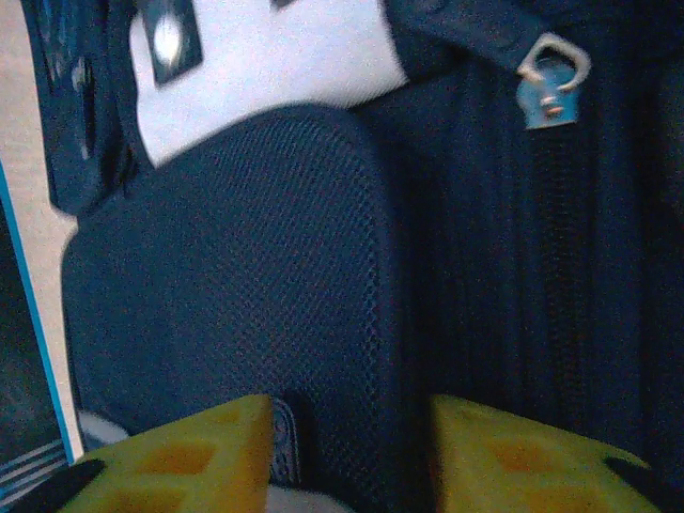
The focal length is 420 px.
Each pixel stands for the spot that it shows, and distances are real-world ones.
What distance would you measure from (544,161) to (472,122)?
0.02m

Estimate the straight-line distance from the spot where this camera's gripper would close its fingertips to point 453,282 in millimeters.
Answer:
38

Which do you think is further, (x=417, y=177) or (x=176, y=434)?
(x=417, y=177)

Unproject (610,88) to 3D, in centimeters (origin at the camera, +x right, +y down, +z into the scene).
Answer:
(4.9, -3.2, 7.6)

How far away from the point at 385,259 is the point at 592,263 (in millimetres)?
41

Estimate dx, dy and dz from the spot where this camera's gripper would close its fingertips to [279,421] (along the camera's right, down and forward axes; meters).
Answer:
(-0.017, 0.005, 0.010)

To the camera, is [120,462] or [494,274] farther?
[494,274]

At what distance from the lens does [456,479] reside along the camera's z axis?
70 millimetres

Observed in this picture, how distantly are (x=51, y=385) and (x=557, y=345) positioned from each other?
835 millimetres

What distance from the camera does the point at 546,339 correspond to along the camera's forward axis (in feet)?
0.28

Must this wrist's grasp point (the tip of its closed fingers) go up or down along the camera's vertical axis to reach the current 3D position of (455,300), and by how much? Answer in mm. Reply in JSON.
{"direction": "up", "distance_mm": 26}

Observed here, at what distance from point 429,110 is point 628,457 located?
2.99 inches

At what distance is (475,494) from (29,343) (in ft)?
2.71

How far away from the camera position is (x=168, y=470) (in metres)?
0.07

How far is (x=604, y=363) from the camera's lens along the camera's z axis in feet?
0.27

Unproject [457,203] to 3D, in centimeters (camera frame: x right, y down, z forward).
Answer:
(2.5, -1.3, 9.3)

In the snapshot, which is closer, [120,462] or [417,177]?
[120,462]

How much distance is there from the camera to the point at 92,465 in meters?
0.06

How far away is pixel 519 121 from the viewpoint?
8.3cm

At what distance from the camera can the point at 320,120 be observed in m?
0.10

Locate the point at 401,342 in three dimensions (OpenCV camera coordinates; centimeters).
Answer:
(1.2, 1.7, 8.9)

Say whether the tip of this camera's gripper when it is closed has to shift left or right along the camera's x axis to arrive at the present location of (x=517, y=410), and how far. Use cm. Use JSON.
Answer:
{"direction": "right", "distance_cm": 3.5}

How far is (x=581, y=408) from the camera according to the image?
0.08 m

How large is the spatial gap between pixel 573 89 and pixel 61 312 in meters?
0.63

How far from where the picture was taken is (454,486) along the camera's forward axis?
7.2 centimetres
